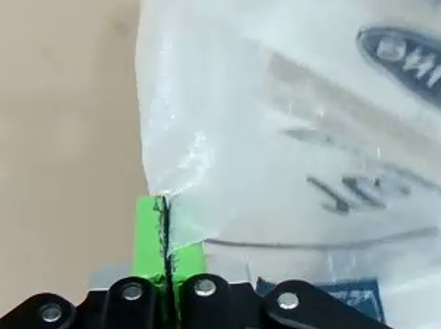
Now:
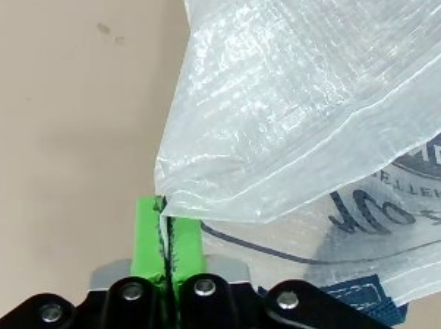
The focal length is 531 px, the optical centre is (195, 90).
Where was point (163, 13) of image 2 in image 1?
[103, 50]
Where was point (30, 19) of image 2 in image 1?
out of view
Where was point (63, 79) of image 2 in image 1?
[5, 87]
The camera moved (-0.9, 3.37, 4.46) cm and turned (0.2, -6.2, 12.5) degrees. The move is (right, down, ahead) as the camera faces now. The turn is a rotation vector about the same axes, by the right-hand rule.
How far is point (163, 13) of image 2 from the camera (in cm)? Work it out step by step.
Match in image 1: (103, 50)
Lens distortion: small
Corrected for the turn = (103, 50) rotated by (-0.2, 6.2, -12.5) degrees = (155, 67)
Parallax in y = 67 - 13 = 54 px
Pixels from centre = 67 - 90 = -23 px
Depth = (focal length * move down - pixels from centre * move ahead) / parallax = (531 * 3.37 - (-23) * 4.46) / 54 = (1789.47 - (-102.58)) / 54 = 1892.05 / 54 = 35.0 cm
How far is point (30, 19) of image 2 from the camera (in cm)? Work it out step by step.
Match in image 1: out of view, so can't triangulate
Depth by eye: about 35.7 cm
